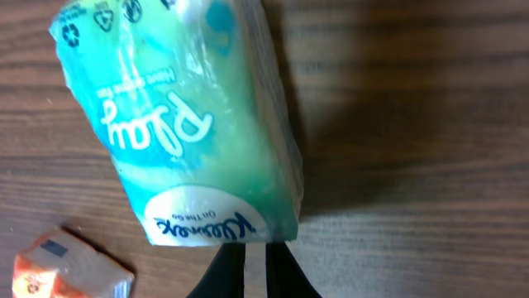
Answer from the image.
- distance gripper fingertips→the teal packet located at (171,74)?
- roughly 2.6 inches
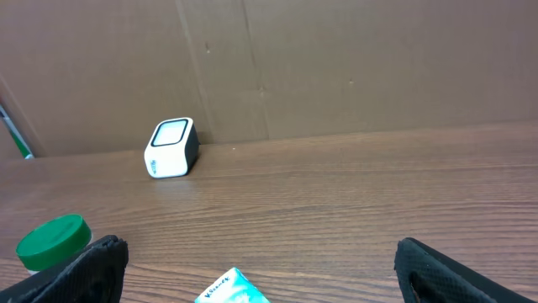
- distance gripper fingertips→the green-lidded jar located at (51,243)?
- roughly 12.3 inches
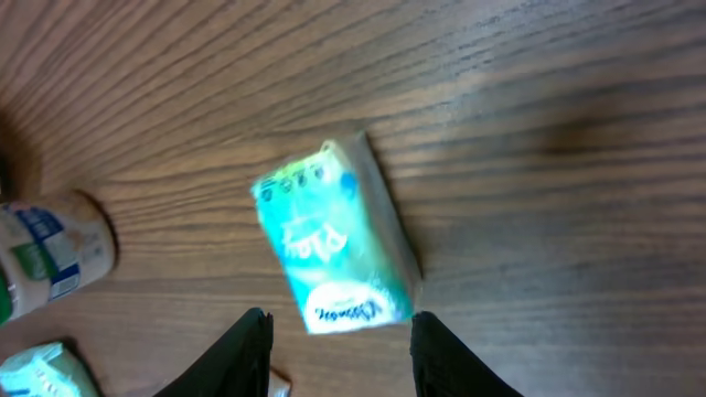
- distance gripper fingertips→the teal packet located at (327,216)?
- roughly 1.7 inches
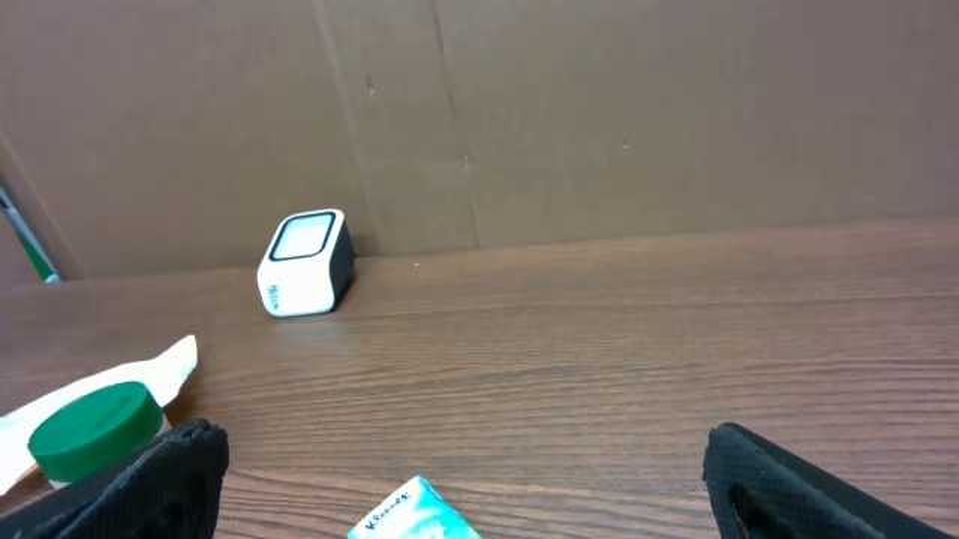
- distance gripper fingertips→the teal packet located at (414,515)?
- roughly 7.9 inches
